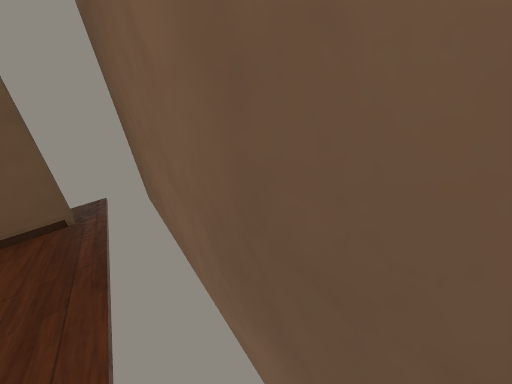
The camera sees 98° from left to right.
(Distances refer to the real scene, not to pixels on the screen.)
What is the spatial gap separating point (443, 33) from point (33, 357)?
1.813 meters

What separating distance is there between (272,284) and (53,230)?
10.385ft

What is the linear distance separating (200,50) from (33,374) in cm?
157.2

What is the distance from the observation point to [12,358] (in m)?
1.129

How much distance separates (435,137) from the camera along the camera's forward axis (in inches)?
5.76

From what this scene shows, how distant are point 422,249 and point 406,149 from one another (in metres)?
0.081

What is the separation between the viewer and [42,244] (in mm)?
2297

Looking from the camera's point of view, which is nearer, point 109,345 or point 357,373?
point 357,373

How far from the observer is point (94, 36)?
1842 millimetres

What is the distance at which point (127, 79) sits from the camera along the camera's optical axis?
1.147 metres

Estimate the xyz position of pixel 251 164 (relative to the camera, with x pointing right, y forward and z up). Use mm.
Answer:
(-7, 363, 45)

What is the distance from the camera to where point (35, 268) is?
188.8 centimetres

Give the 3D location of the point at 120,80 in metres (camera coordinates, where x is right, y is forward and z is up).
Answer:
(-0.844, 1.395, 0.695)

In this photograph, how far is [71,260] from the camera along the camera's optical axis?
1912 millimetres

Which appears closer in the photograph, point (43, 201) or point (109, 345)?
point (109, 345)

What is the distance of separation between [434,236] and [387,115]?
9.7 cm

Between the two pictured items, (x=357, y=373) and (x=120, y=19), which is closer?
(x=357, y=373)

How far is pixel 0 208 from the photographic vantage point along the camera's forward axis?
2.299m

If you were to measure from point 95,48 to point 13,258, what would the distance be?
2147 mm

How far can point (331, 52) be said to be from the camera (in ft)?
0.611

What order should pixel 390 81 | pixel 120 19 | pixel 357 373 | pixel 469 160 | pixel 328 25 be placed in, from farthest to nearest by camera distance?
pixel 120 19 > pixel 357 373 > pixel 328 25 > pixel 390 81 > pixel 469 160

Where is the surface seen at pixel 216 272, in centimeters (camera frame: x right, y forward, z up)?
(-15.9, 90.1, -32.4)

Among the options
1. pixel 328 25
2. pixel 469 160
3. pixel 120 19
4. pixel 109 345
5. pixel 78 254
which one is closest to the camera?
pixel 469 160
